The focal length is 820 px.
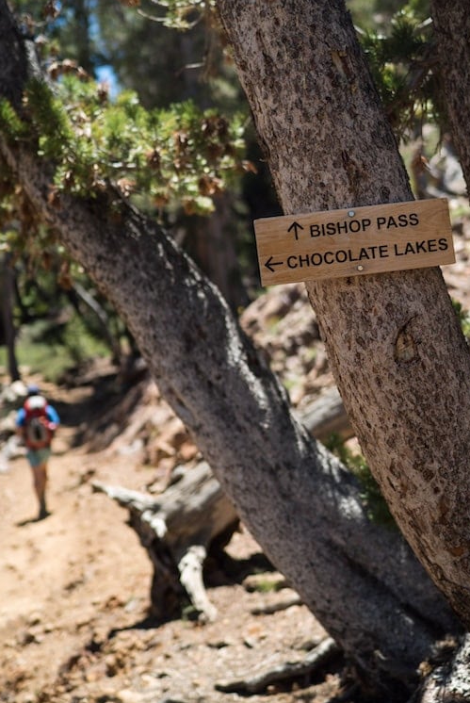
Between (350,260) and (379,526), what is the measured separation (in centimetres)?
221

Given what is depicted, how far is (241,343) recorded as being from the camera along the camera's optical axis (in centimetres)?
503

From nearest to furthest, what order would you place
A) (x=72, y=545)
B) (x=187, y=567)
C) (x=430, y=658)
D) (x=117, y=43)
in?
(x=430, y=658) → (x=187, y=567) → (x=72, y=545) → (x=117, y=43)

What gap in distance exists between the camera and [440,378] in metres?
3.34

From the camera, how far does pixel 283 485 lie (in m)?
4.82

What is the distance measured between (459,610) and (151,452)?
30.4 feet

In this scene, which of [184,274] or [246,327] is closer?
[184,274]

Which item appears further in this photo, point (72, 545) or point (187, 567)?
point (72, 545)

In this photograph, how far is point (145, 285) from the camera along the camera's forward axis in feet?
15.8

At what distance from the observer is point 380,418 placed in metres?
3.41

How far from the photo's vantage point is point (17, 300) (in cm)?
3220

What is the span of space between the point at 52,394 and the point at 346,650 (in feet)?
54.4

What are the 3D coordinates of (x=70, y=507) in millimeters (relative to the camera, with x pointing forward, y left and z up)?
(11981, 2388, -2257)

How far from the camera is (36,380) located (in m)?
22.5

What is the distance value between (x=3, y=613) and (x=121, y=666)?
241 cm

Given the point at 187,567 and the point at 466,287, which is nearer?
the point at 187,567

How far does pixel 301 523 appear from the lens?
15.8 ft

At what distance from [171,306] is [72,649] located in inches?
152

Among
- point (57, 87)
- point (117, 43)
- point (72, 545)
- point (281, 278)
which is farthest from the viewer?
point (117, 43)

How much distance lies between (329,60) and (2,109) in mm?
2151

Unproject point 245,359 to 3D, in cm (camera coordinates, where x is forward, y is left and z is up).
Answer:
(500, -6, -5)

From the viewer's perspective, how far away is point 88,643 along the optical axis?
23.9 feet

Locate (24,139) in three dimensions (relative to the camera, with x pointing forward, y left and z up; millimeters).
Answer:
(4774, 1220, 1228)
